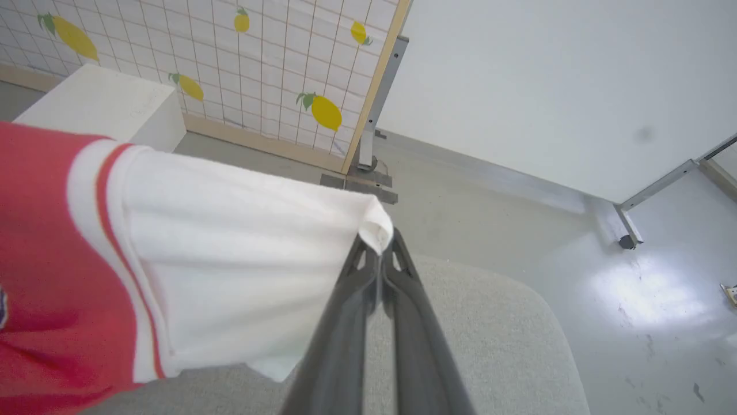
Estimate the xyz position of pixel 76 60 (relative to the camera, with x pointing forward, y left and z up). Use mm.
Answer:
(647, 708, 356)

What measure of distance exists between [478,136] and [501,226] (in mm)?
327

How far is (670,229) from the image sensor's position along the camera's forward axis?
4.498 feet

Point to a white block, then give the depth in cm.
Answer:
(97, 104), 59.9 cm

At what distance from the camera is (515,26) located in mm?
686

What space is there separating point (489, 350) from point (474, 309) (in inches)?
1.90

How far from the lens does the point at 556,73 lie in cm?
76.7

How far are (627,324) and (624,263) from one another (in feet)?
0.933

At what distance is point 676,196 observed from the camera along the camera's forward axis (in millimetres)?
1606

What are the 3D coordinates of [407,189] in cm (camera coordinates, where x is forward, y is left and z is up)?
(96.0, -13.4, 6.0)

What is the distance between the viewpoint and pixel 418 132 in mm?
968

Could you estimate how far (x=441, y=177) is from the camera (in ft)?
3.443

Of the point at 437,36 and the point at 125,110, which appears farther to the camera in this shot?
the point at 437,36

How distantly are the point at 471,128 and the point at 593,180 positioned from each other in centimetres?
56.8

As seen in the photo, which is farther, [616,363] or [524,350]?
[616,363]

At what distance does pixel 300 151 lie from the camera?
0.833m

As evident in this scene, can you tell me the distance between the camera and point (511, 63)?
2.488ft

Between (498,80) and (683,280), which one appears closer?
(498,80)
